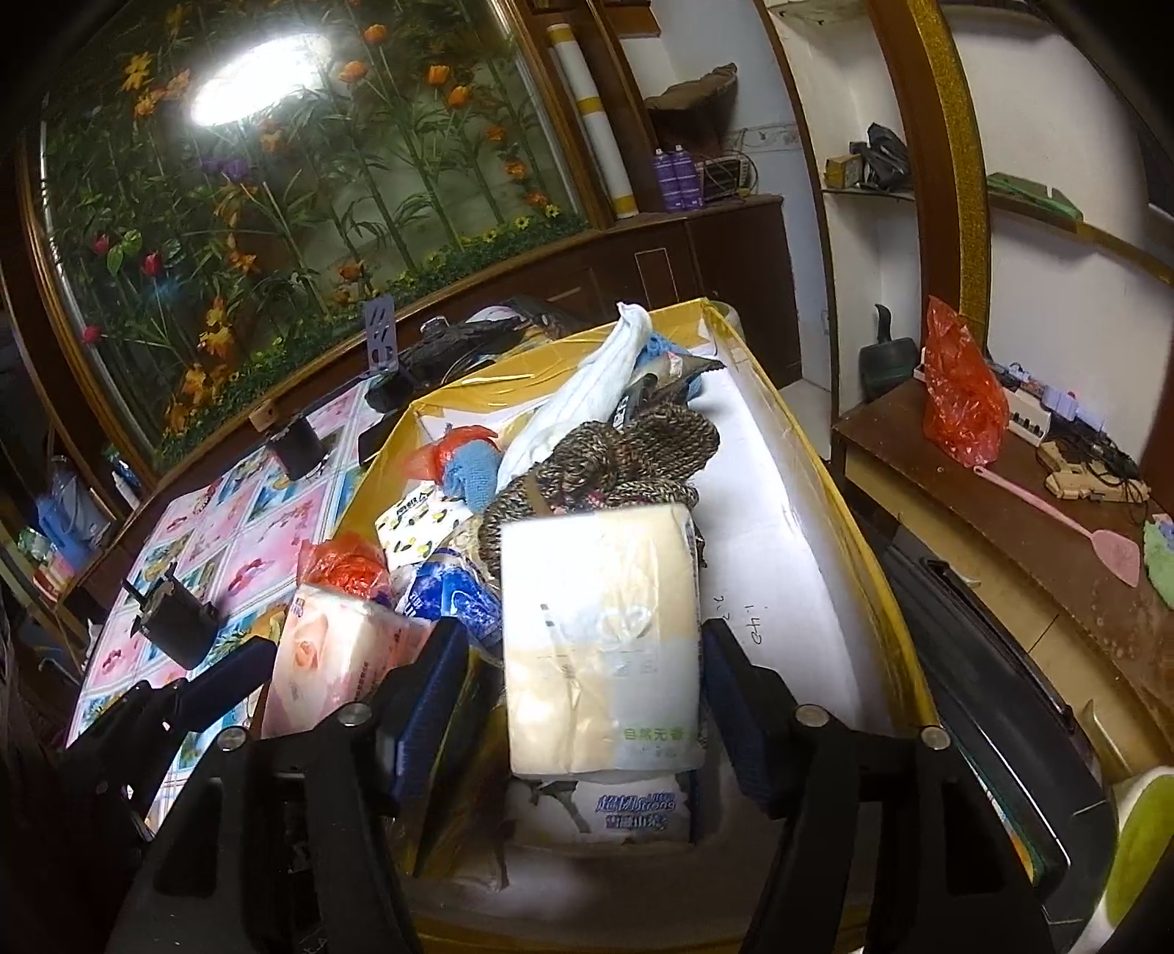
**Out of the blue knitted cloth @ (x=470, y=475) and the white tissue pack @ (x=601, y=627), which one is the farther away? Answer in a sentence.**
The blue knitted cloth is further.

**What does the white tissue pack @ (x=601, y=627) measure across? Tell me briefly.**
4.7 cm or so.

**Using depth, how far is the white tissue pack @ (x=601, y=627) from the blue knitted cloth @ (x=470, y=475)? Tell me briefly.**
Roughly 12.8 cm.

